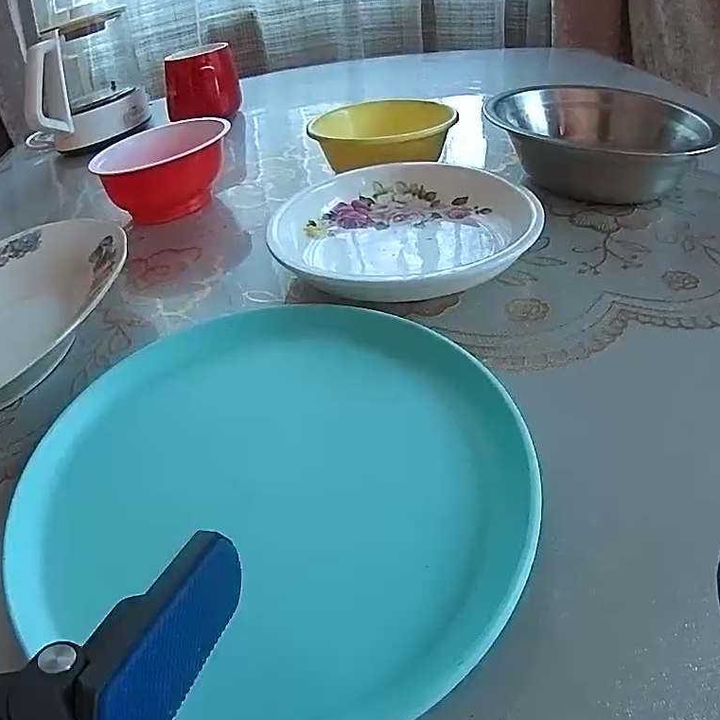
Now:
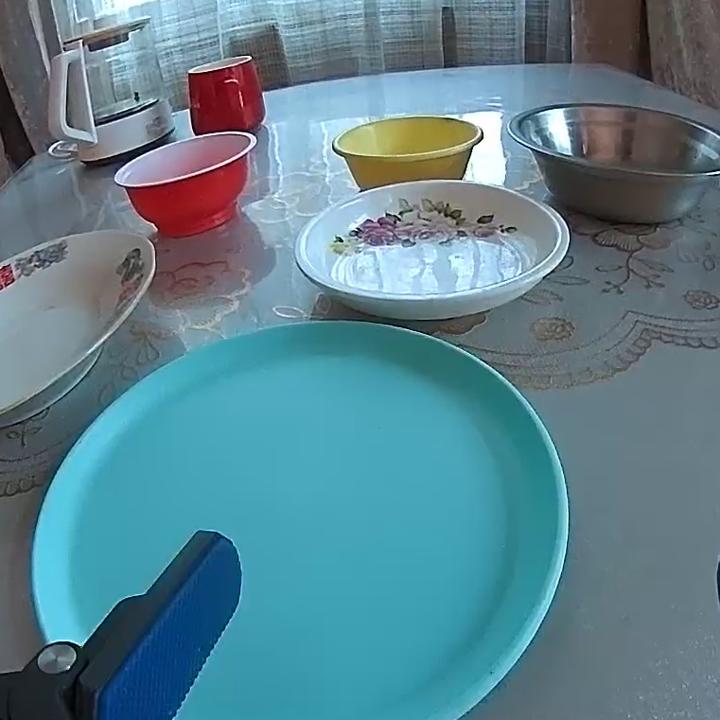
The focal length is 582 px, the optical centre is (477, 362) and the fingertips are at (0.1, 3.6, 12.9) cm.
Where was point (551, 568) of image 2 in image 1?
[523, 555]
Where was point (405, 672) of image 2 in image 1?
[376, 662]
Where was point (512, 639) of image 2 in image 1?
[483, 627]
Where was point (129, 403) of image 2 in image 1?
[99, 391]
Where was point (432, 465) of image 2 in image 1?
[404, 450]
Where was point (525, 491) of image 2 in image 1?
[498, 477]
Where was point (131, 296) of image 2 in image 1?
[101, 284]
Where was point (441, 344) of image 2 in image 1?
[414, 327]
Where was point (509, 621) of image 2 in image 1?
[480, 609]
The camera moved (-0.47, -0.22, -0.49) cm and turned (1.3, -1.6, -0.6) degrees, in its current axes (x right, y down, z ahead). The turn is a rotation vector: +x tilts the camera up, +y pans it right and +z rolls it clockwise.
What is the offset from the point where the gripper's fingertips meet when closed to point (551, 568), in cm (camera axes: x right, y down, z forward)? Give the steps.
Match in image 1: (523, 555)
Lens distortion: too large to triangulate
Depth ≈ 17.1 cm
Right of the camera ≈ 2.3 cm
Down from the camera ≈ 6.4 cm
Offset = (right, down, depth) - fingertips = (2.3, 6.4, 17.1) - (0.1, 3.6, 12.9) = (2.2, 2.8, 4.2) cm
Would closing now pinch that exact spot? no
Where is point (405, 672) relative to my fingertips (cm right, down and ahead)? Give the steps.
Match in image 1: (376, 662)
Lens distortion: too large to triangulate
Depth ≈ 15.4 cm
Right of the camera ≈ -2.1 cm
Down from the camera ≈ 9.2 cm
Offset = (right, down, depth) - fingertips = (-2.1, 9.2, 15.4) - (0.1, 3.6, 12.9) = (-2.2, 5.6, 2.5) cm
Would closing now pinch that exact spot? no
